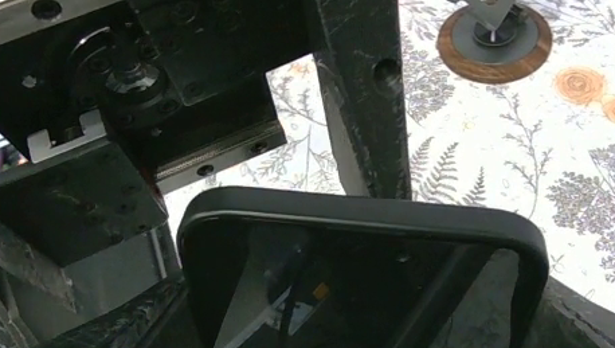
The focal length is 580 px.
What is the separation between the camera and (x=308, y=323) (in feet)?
0.392

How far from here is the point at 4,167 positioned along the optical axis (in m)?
0.529

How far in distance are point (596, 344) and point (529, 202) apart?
0.331 m

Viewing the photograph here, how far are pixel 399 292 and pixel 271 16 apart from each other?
80mm

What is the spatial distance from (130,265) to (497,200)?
271 millimetres

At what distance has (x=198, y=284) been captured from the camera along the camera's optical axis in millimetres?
117

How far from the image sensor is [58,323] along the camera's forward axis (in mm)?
164

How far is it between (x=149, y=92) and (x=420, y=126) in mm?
309

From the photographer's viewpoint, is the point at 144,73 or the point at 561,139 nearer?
the point at 144,73

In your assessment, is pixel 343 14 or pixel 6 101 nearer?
pixel 343 14

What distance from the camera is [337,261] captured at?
0.109 meters

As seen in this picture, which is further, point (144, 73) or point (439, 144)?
point (439, 144)

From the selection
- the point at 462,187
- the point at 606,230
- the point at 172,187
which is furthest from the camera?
the point at 462,187

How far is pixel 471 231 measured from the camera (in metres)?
0.100

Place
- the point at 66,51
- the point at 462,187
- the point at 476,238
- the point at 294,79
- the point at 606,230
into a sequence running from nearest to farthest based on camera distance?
1. the point at 476,238
2. the point at 66,51
3. the point at 606,230
4. the point at 462,187
5. the point at 294,79

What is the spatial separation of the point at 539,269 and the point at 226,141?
4.81 inches

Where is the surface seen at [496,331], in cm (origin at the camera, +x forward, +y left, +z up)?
(11.5, -3.9, -3.2)

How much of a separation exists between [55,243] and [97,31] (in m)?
0.069

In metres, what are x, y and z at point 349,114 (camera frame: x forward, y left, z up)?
(0.148, -0.011, 0.015)

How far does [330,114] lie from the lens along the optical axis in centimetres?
15.8

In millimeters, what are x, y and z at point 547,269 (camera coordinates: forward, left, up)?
(105, -45, -18)

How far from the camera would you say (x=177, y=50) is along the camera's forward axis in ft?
0.488

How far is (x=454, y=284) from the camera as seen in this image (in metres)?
0.108
